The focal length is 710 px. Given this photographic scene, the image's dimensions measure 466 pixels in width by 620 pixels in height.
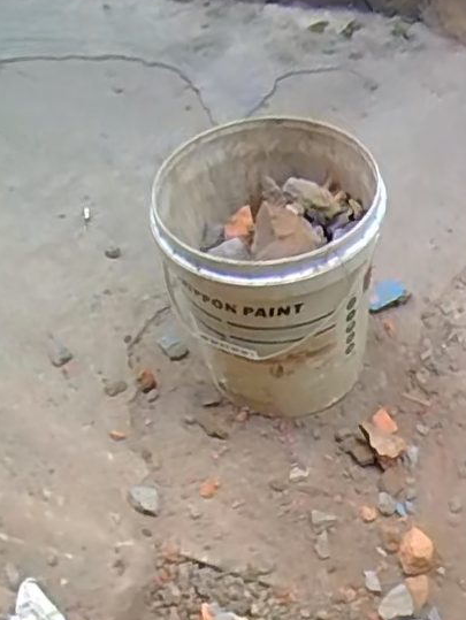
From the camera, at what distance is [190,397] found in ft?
3.837

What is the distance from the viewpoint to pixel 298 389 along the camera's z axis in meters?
1.054

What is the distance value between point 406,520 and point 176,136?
40.42 inches

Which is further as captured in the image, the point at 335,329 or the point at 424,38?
the point at 424,38

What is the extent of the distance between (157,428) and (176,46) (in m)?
1.133

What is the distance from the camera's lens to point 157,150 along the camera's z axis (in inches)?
62.67

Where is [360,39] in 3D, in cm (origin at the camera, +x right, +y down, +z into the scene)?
(32.7, -68.6, 179.5)

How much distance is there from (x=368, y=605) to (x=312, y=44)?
1.417 meters

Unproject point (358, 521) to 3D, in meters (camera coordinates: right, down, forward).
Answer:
(0.180, 0.304, 0.991)

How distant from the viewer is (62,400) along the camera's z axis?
46.81 inches

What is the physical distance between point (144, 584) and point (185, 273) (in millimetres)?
437

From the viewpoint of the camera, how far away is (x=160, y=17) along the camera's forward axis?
6.125 ft

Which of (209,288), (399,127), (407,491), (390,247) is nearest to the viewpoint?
(209,288)

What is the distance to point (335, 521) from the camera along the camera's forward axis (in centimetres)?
99.1

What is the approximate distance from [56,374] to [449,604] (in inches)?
28.51

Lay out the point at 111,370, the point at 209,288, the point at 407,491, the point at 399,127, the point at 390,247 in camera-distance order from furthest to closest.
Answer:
the point at 399,127
the point at 390,247
the point at 111,370
the point at 407,491
the point at 209,288

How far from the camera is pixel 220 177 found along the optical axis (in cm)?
107.8

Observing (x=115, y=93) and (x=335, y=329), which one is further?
(x=115, y=93)

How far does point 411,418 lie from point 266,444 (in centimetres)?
23.6

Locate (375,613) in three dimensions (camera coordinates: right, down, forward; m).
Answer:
(0.190, 0.404, 0.913)

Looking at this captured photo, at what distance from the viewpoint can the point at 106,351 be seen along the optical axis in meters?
1.250

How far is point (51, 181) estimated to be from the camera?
1.586m
